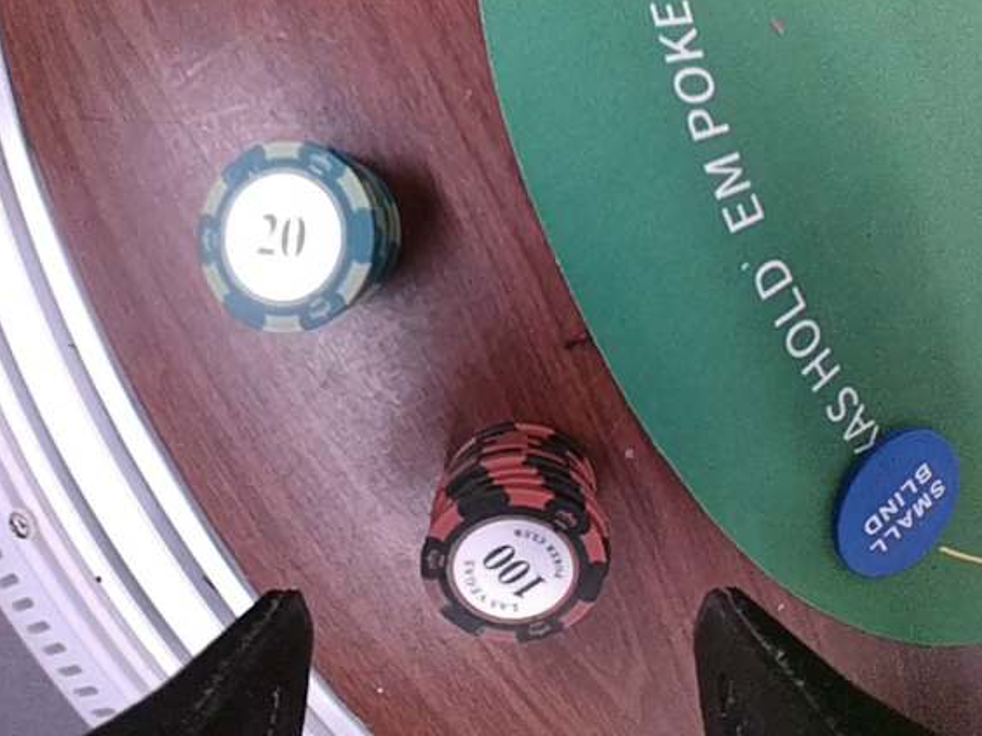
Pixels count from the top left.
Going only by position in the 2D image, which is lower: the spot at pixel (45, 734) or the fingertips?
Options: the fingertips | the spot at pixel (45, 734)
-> the spot at pixel (45, 734)
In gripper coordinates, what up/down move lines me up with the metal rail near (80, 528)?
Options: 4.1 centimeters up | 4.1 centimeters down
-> 4.1 centimeters down
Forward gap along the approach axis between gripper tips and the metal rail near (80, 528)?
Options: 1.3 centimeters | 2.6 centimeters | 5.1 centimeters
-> 5.1 centimeters
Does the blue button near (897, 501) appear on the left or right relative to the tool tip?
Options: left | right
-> right
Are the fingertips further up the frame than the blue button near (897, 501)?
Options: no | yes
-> no
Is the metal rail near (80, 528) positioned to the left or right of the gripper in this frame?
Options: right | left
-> left
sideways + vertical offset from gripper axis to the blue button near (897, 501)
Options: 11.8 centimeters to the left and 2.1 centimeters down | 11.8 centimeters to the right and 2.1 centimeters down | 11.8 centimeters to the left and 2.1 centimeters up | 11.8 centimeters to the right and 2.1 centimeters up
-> 11.8 centimeters to the right and 2.1 centimeters down
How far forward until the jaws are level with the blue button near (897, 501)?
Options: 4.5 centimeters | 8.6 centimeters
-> 4.5 centimeters
